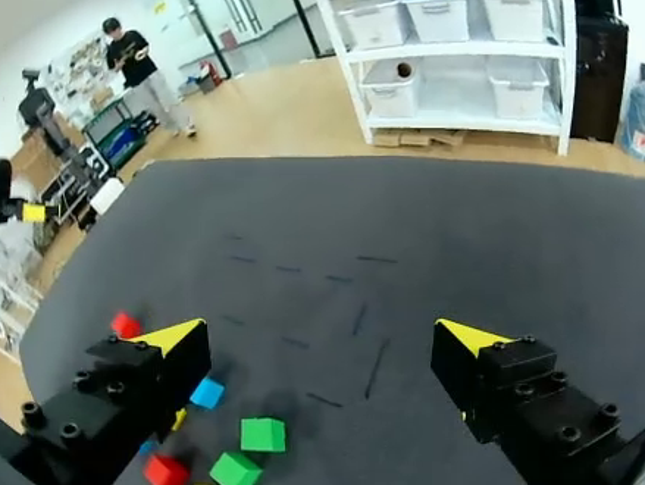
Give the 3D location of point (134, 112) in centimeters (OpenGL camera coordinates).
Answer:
(-278.3, 183.5, -365.5)

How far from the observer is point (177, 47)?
12.077 feet

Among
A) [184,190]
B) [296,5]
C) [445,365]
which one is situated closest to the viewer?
[445,365]

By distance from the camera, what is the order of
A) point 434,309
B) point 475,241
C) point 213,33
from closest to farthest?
point 434,309, point 475,241, point 213,33

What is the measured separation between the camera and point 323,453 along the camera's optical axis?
22.8 centimetres

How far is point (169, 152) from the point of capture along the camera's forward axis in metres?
2.918

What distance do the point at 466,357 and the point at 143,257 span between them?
567 mm

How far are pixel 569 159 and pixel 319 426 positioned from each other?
1.593 m

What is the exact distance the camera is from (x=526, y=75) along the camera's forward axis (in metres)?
1.068

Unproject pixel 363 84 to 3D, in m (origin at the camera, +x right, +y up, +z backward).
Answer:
(0.213, 0.825, -1.469)

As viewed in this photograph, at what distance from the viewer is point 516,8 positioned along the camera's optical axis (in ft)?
2.600

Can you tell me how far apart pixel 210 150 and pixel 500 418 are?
2773mm

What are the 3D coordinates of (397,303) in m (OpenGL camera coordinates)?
(0.074, -0.062, -0.302)

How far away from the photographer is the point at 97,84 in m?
3.213

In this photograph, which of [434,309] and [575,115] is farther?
[575,115]

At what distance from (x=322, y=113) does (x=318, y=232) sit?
2.054 m

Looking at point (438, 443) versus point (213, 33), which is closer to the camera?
point (438, 443)

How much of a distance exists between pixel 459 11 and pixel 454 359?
138.7 cm

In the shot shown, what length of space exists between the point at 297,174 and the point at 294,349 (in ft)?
0.970

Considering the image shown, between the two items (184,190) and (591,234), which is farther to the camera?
(184,190)

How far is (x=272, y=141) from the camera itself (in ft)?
7.200

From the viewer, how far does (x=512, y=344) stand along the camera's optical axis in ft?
0.239

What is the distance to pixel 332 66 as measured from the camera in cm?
286.5
